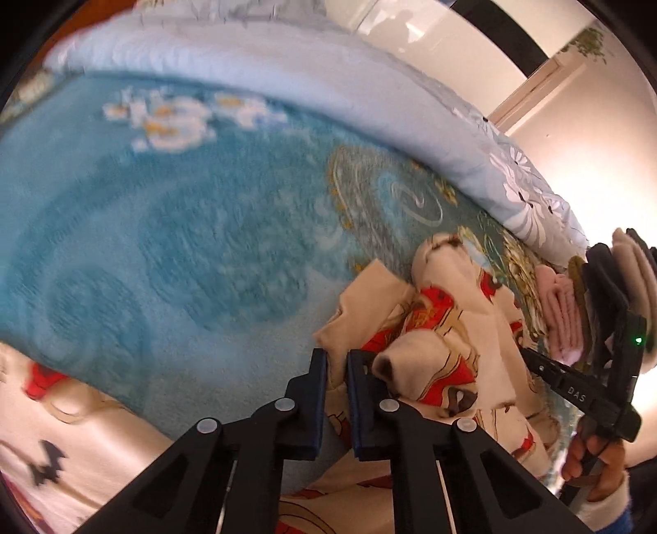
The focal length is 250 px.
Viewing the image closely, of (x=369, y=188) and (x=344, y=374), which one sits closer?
(x=344, y=374)

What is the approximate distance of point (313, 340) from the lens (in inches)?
5.50

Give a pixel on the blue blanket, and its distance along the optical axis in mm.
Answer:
[185,247], 129 mm

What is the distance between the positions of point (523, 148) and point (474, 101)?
1.614m

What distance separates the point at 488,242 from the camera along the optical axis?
30.6 centimetres

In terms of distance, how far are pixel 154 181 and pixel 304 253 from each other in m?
0.125

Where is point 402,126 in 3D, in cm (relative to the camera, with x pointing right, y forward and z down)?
(8.8, 25.9, -20.4)

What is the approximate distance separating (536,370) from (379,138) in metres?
0.323

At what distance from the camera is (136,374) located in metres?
0.091

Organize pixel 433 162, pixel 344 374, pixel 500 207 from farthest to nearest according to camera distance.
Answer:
pixel 500 207 > pixel 433 162 > pixel 344 374

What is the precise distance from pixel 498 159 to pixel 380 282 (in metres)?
0.480

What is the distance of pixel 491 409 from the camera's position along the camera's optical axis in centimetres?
11.7

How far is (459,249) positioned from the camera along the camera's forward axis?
177 mm

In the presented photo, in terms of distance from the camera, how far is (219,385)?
108 millimetres

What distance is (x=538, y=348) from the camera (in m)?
0.267

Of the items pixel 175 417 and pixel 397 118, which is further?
pixel 397 118

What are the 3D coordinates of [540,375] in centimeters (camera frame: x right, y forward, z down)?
(22.1, 18.6, 9.1)

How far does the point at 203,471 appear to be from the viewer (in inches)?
1.79
